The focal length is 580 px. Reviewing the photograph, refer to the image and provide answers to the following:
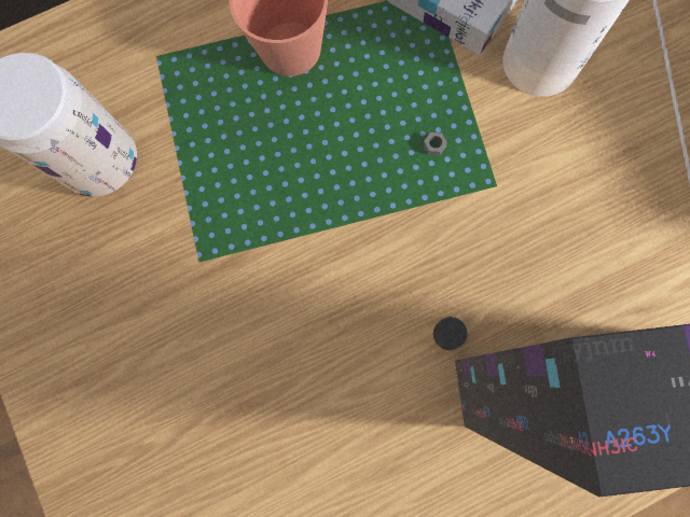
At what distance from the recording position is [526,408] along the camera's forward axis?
0.298m

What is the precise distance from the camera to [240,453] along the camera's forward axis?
0.518 metres

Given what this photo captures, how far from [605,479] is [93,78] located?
58.5 centimetres

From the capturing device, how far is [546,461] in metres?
0.274

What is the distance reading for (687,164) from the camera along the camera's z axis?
21.69 inches

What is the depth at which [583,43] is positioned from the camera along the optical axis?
0.483 m

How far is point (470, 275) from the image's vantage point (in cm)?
54.2

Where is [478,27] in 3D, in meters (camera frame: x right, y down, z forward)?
(0.127, -0.219, 0.550)

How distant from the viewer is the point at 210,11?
608 millimetres

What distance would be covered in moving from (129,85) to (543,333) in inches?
18.59

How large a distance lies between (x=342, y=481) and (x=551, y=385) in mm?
308

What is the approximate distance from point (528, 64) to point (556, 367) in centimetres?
37.7

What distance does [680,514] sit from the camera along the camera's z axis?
1.186 m

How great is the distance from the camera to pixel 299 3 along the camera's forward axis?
1.875 feet

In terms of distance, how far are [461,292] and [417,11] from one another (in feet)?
0.939

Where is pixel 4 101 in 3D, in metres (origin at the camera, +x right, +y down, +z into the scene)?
(-0.255, -0.118, 0.445)

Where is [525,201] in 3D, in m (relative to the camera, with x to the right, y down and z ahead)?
(0.173, -0.054, 0.554)
